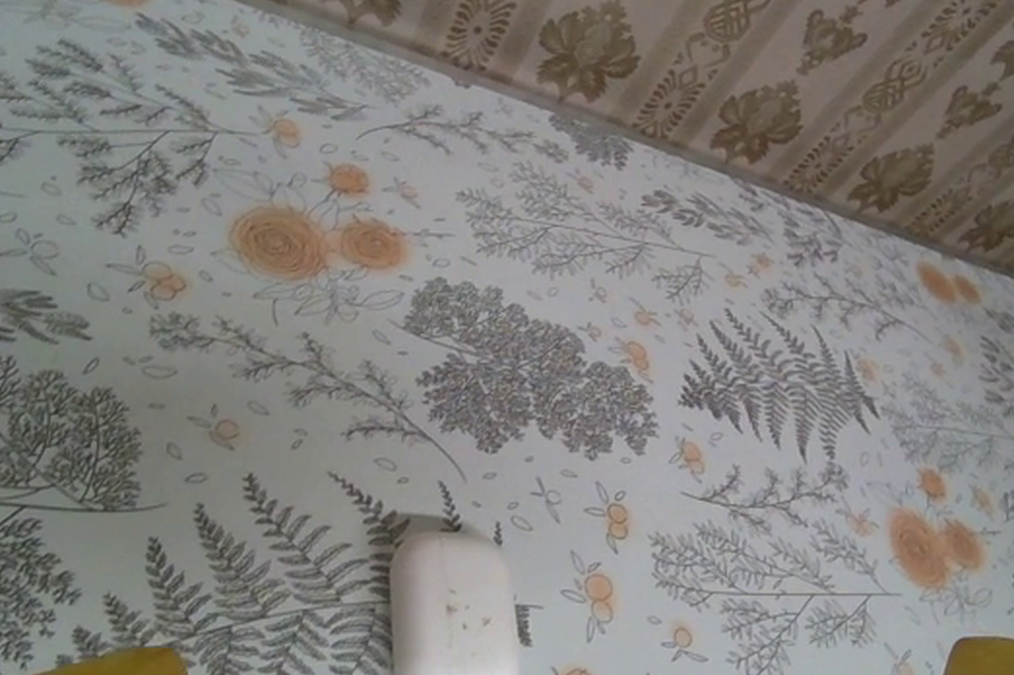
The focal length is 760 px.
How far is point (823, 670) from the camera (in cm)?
34.5
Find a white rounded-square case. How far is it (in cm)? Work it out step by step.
Position in the image: (450, 613)
Edges: (393, 622), (514, 613)
Apparent span = √((514 − 393)² + (622 − 613)²) = 121 px
True span ≈ 4.3 cm
Distance from the camera = focal length × true span / apparent span = 760 × 4.3 / 121 = 27.0 cm
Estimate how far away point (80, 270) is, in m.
0.28
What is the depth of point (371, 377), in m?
0.31
